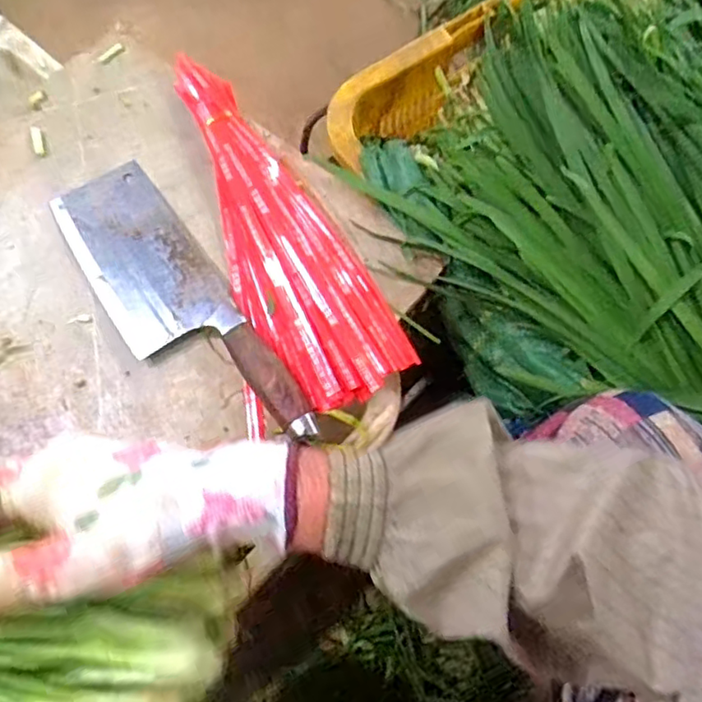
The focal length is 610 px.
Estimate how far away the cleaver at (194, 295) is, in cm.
47.4
